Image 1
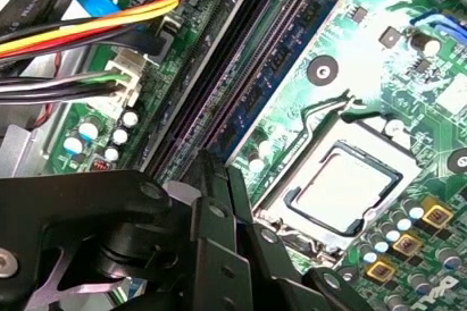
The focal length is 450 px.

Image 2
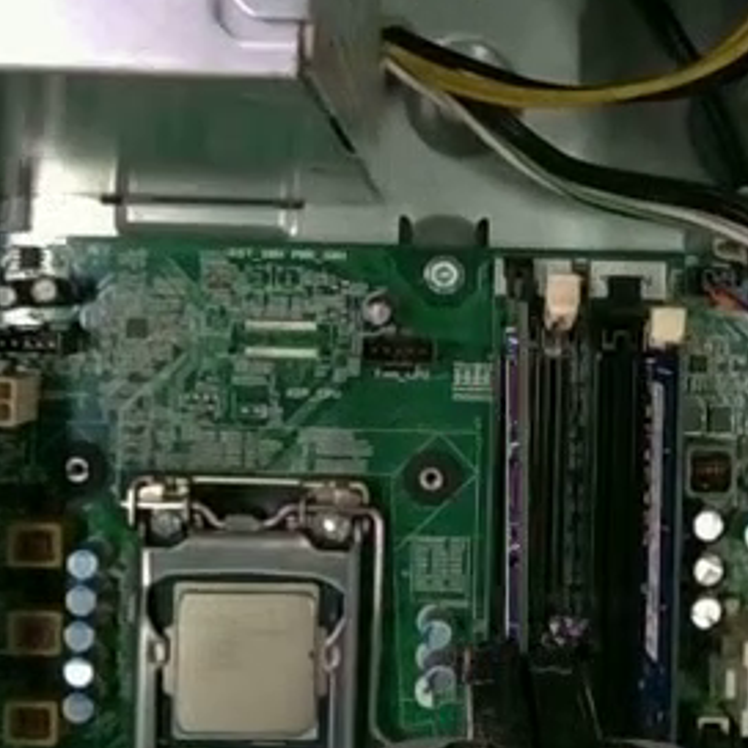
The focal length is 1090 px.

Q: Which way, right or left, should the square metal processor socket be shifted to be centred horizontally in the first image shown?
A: left
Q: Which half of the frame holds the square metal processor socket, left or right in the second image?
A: left
